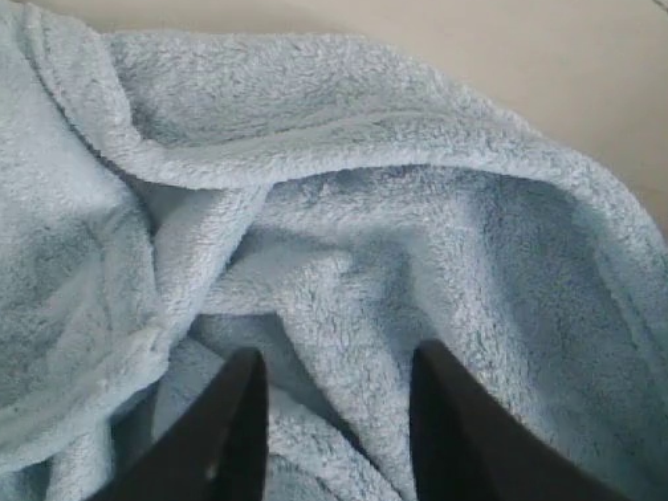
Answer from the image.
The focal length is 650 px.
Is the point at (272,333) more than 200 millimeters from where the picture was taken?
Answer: yep
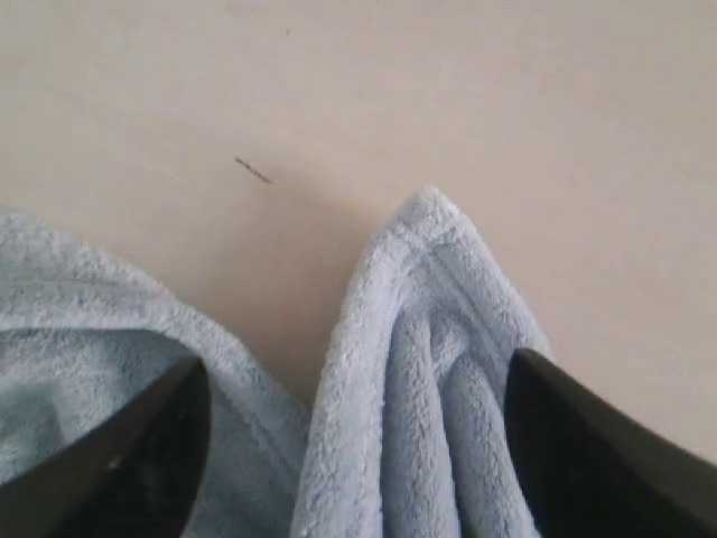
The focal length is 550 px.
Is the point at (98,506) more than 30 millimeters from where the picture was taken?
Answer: yep
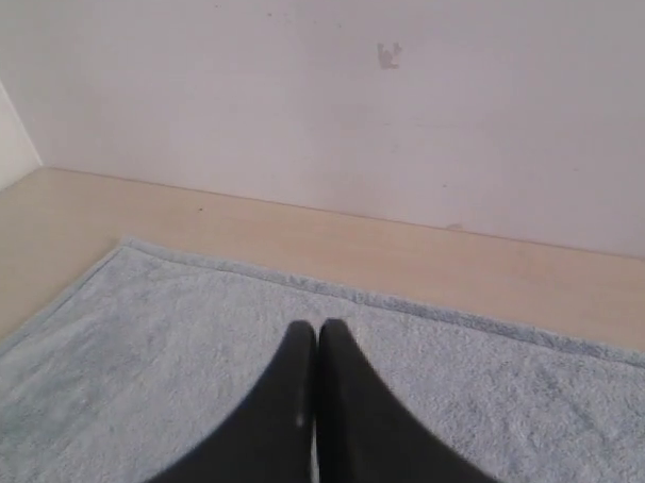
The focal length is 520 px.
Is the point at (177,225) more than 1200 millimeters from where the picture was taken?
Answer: nope
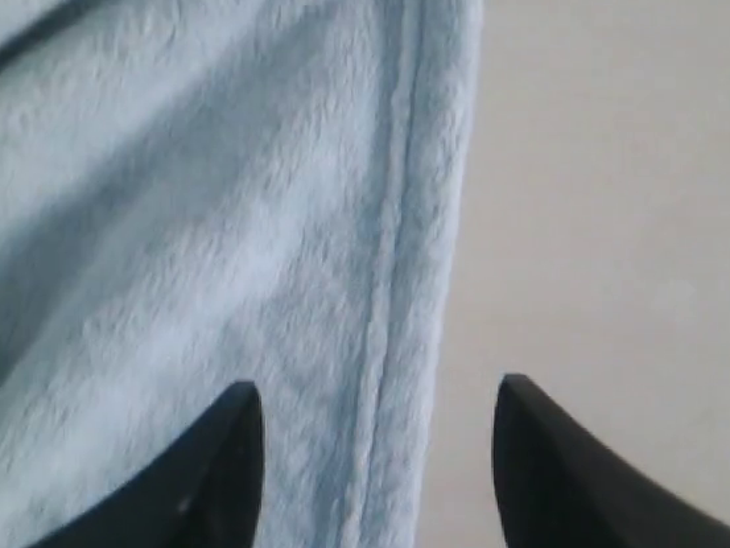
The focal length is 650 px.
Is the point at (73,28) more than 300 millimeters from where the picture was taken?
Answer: nope
